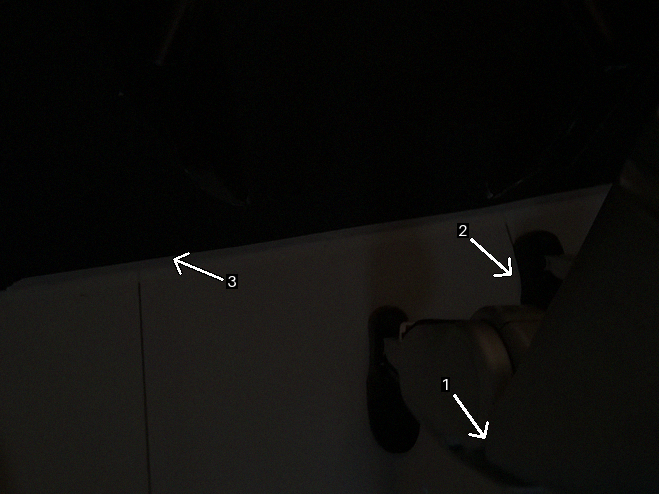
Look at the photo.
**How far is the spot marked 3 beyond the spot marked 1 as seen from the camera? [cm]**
Around 37.0 centimetres.

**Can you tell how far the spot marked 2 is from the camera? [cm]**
Around 61.7 centimetres.

